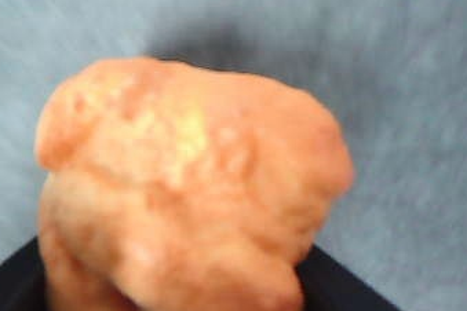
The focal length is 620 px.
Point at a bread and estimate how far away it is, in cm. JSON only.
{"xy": [189, 205], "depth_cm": 8.7}
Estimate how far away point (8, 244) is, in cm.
14.8
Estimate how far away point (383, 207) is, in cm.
14.1
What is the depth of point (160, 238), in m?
0.084
